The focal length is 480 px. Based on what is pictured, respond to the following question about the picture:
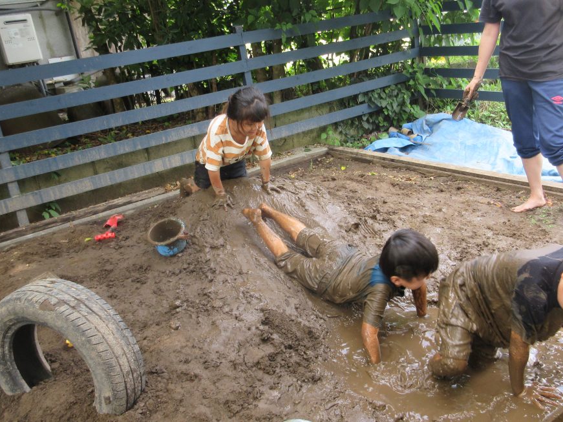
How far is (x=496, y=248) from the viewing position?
355cm

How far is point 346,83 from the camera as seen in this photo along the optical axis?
21.8 feet

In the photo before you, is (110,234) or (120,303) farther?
(110,234)

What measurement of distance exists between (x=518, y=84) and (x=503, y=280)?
2.18 meters

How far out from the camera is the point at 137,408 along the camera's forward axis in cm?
235

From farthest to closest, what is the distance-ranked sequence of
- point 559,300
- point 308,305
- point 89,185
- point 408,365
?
point 89,185 → point 308,305 → point 408,365 → point 559,300

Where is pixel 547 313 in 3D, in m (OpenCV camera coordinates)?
(1.15, 0.45, 2.03)

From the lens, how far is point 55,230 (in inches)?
182

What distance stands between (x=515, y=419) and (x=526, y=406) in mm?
100

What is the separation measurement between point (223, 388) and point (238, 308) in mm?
613

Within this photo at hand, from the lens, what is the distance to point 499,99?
20.2 ft

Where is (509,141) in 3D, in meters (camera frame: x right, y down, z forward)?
(2.67, -0.81, 5.51)

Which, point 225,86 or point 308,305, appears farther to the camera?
point 225,86

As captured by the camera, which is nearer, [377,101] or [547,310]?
[547,310]

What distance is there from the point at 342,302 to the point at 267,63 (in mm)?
3523

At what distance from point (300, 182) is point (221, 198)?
31.4 inches

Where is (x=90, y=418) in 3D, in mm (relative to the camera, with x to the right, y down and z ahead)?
(-895, 977, 2322)

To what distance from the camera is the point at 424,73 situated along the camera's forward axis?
6.97 metres

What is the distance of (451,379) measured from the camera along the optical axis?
2.47 metres

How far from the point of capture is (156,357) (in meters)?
2.68

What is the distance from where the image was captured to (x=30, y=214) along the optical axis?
193 inches

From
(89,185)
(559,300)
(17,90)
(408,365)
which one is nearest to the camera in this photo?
(559,300)

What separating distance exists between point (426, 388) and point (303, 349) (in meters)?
0.71
